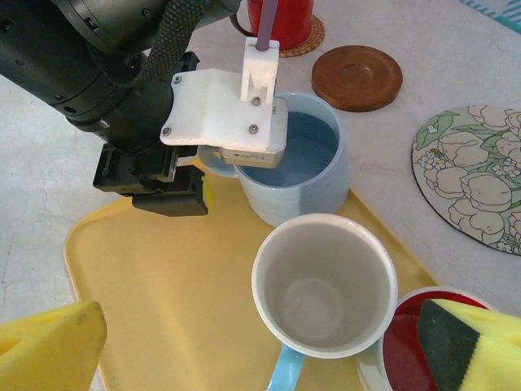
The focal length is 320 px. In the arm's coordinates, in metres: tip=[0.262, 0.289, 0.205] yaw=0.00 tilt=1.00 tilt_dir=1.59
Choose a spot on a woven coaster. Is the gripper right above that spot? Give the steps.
Woven coaster: at (317, 35)
Where the gripper would land: (270, 362)
Error right in the picture ≈ 0.078 m
Error up in the picture ≈ 0.407 m
Picture right, in the arm's axes = (cos(yaw), sin(yaw)) = (cos(0.00), sin(0.00)) = (1.000, 0.000)
Picture up, in the arm's axes = (-sin(yaw), cos(yaw)) = (0.000, 1.000)
Move = error right × picture right + error up × picture up = 0.078 × (1.000, 0.000) + 0.407 × (0.000, 1.000) = (0.078, 0.407) m
Goal = tip + move = (0.262, 0.289) + (0.078, 0.407) = (0.340, 0.696) m
Distance to move = √(0.078² + 0.407²) = 0.414 m
Lined up (within 0.02 m)? 0.414 ≥ 0.02, so no
